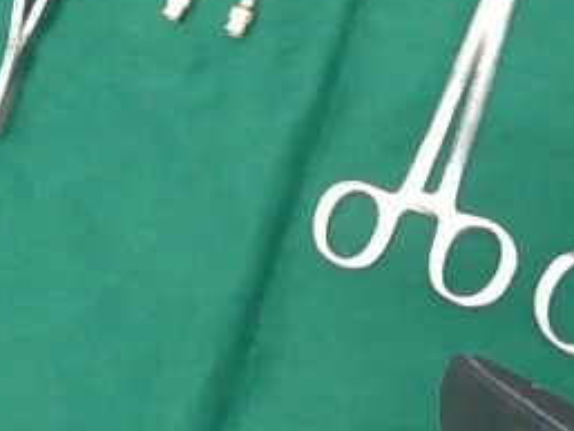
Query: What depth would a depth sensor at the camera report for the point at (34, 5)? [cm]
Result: 29.5 cm.
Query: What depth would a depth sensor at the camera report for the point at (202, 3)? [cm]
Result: 28.9 cm.
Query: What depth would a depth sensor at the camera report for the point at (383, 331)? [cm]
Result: 26.2 cm.
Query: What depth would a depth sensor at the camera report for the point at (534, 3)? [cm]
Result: 26.7 cm.
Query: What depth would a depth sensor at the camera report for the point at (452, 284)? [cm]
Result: 26.0 cm.
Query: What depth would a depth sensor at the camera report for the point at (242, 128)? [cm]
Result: 27.9 cm.
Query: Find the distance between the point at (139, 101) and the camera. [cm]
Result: 28.9 cm.
